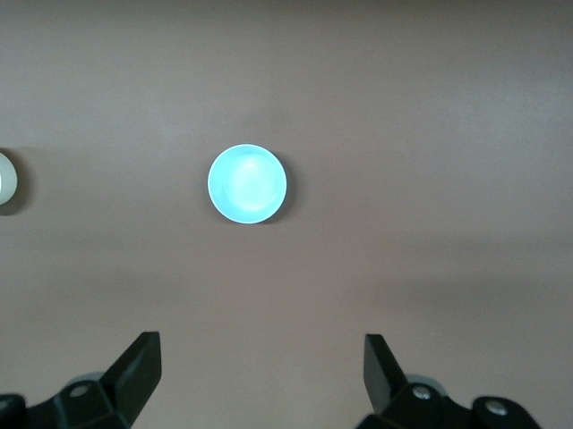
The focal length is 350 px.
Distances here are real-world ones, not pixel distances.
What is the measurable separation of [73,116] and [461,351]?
0.760m

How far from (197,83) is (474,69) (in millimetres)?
426

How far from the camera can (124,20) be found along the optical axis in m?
0.547

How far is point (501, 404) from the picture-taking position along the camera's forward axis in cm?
9.5

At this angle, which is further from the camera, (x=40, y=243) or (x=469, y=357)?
(x=40, y=243)

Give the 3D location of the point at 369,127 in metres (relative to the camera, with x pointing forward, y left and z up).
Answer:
(0.538, -0.125, 0.138)

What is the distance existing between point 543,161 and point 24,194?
2.817ft

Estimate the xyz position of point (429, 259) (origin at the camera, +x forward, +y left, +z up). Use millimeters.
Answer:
(559, -227, -71)

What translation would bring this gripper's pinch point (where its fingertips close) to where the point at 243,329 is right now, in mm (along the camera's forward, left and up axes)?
(441, 69, -139)

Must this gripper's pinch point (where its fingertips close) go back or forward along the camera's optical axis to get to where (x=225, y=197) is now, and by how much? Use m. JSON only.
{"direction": "forward", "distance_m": 0.388}

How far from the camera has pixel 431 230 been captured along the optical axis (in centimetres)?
55.2

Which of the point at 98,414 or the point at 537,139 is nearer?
the point at 98,414

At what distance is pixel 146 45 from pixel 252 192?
290 millimetres

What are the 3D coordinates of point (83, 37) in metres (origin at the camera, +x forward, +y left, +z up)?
(0.556, 0.332, 0.290)

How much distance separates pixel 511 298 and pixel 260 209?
1.412ft

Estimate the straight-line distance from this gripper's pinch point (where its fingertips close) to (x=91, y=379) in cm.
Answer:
7.4

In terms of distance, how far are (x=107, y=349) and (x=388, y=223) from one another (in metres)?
0.551

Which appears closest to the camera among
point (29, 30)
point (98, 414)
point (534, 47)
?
point (98, 414)

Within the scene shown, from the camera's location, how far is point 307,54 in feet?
1.740

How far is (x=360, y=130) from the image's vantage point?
1.772 ft

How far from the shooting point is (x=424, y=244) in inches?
21.89

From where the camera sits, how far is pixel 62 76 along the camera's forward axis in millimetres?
568

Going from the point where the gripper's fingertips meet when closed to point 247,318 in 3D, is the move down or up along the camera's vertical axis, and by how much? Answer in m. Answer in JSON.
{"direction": "down", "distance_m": 0.119}

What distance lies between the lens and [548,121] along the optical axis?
0.514 m

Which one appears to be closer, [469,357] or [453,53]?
[453,53]

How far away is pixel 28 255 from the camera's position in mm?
620

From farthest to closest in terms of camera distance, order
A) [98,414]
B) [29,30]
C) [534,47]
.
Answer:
[29,30], [534,47], [98,414]
